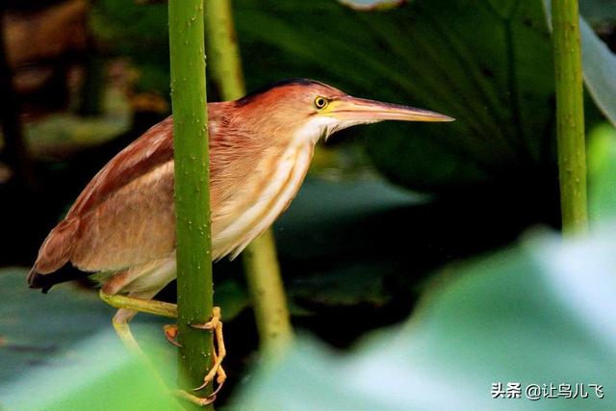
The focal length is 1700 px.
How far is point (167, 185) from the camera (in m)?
0.95
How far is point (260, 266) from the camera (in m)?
1.04
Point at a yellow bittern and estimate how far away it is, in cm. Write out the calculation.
Position in the image: (239, 192)
Endpoints: (34, 287), (415, 108)
Size in pixels = sqrt((415 - 34)**2 + (287 - 108)**2) = 421 px
Physical size ~ 24.0 cm
Depth = focal length * physical size / size in pixels = 1700 * 24.0 / 421 = 96.9 cm
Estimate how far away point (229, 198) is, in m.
0.96
